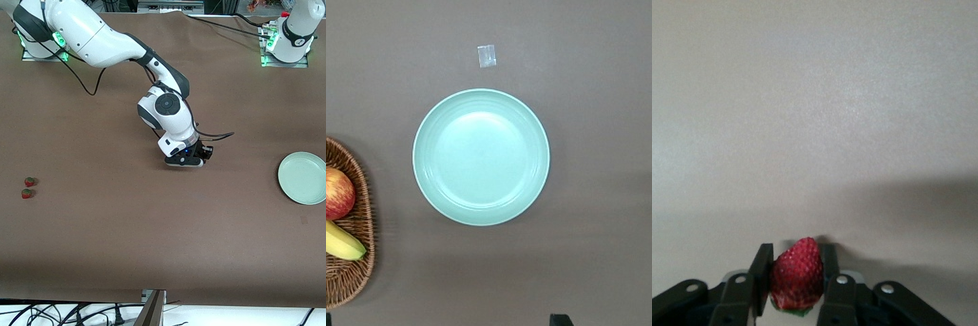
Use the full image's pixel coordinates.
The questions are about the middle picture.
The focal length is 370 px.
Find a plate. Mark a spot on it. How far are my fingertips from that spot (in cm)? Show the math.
Where the fingertips would meet: at (441, 321), depth ≈ 16.4 cm
Plate: at (481, 158), depth ≈ 54.8 cm
Ahead = object depth - fingertip depth = 54.8 - 16.4 = 38.4 cm
Right of the fingertips ≈ 3.5 cm
Down from the fingertips ≈ -9.9 cm
Distance = √(ahead² + right² + down²) = √(38.4² + 3.5² + (-9.9)²) = 39.8 cm
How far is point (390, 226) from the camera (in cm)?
57.8
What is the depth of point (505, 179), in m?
0.55
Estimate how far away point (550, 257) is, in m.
0.57
